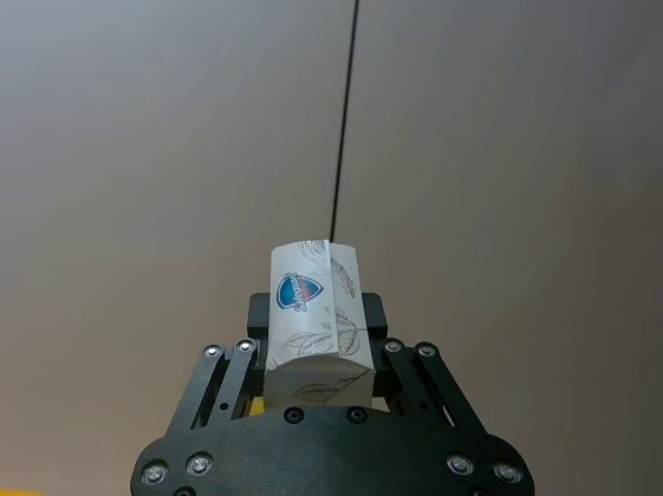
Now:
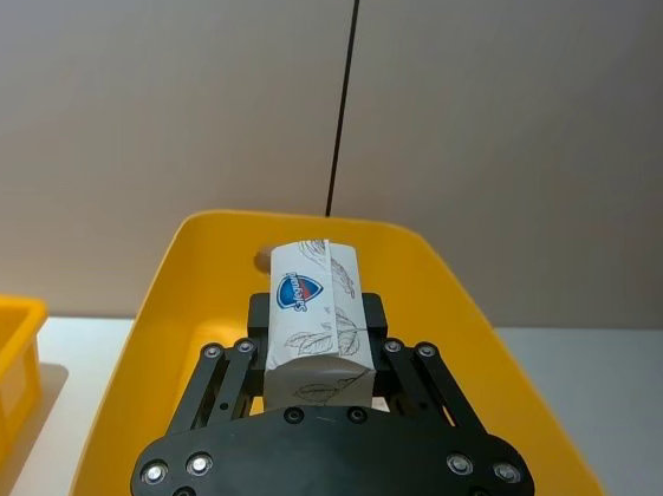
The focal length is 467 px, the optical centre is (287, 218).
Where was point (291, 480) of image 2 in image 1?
on the gripper
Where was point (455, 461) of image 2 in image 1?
on the gripper
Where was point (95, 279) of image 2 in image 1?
[95, 474]
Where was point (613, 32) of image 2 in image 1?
[552, 248]
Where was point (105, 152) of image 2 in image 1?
[121, 352]
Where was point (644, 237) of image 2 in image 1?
[628, 431]
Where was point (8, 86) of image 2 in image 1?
[47, 296]
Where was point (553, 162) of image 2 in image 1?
[523, 357]
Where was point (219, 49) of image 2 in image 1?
[224, 266]
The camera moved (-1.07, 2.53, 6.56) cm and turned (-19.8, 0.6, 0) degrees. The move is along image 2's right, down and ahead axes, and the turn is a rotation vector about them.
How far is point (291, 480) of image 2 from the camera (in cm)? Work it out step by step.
Same point in image 1: it moves with the camera, so can't triangulate
Estimated depth ≈ 10.6 cm
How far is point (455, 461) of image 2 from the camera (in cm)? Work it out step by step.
Same point in image 1: it moves with the camera, so can't triangulate
Estimated depth ≈ 11.0 cm
